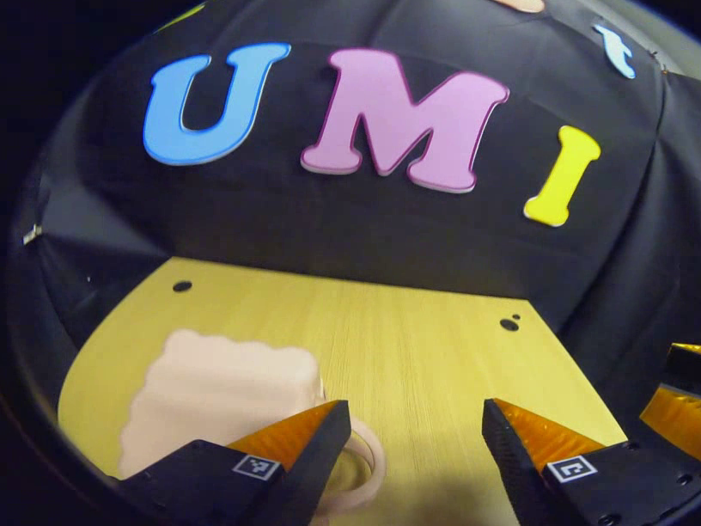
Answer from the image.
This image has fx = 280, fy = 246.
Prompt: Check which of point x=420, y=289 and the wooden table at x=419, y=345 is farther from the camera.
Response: point x=420, y=289

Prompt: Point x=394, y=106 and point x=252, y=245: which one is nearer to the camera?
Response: point x=394, y=106

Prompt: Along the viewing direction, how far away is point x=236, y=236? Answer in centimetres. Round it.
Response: 65

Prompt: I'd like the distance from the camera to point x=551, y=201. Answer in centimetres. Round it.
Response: 51

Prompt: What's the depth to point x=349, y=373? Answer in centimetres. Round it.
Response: 46

